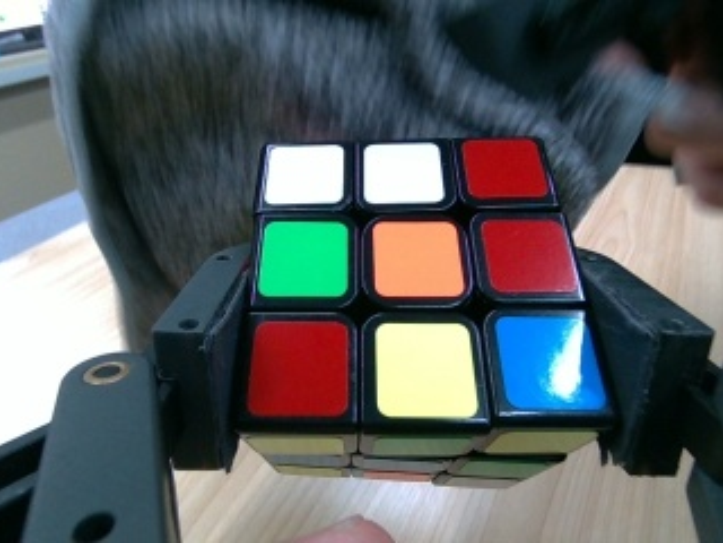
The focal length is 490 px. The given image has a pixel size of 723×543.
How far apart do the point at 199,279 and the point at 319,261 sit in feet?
0.07

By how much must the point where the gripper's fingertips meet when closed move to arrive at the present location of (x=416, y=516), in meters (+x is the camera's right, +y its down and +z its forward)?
(0.014, 0.098, 0.087)

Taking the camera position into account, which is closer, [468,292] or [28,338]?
[468,292]

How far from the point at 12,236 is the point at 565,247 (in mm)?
1795

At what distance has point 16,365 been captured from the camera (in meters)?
0.31

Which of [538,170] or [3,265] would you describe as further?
[3,265]

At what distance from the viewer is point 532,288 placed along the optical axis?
8.8 cm

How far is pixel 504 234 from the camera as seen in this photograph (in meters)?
0.09

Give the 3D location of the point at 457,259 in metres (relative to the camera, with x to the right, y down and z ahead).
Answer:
(0.018, -0.002, 0.092)

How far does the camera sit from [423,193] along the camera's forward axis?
0.10 metres

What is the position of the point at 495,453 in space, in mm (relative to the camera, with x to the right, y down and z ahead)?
(24, 32, 87)

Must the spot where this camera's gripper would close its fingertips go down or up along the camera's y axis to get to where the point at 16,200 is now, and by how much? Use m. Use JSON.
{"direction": "up", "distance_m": 0.219}

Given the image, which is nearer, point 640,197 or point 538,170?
point 538,170

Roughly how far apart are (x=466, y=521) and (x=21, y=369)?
0.28m

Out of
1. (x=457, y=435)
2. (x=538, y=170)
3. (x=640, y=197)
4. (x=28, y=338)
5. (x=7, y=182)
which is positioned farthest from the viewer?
(x=7, y=182)

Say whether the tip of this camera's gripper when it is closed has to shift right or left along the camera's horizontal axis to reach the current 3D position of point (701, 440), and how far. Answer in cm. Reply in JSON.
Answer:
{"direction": "right", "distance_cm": 3.9}

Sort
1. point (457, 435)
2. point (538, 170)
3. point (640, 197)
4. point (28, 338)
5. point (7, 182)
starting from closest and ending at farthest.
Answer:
1. point (457, 435)
2. point (538, 170)
3. point (28, 338)
4. point (640, 197)
5. point (7, 182)

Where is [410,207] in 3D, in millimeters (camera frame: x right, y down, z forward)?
(10, -13, 97)

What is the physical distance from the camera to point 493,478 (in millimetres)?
105

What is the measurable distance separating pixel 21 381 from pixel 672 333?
34.3cm

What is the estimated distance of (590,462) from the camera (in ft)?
0.69

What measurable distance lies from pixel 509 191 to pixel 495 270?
0.059 feet

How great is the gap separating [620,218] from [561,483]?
0.25 metres

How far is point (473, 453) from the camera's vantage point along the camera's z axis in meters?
0.09

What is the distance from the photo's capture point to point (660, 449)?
0.07 metres

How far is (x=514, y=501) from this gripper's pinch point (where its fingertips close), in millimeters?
138

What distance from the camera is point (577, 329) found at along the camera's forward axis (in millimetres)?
84
